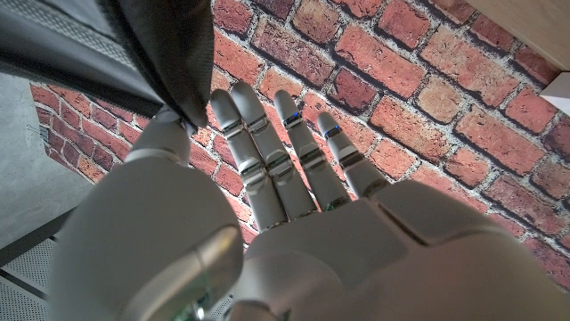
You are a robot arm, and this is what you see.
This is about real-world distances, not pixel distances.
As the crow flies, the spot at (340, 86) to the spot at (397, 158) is 19.4 centimetres.
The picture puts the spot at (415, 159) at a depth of 43.7 centimetres.
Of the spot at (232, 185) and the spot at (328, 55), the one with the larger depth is the spot at (232, 185).
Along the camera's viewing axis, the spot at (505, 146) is 40.4 centimetres out.
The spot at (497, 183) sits 42.5 centimetres from the camera.
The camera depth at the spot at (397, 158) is 44.2 centimetres.
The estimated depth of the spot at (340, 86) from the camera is 41.8 centimetres.
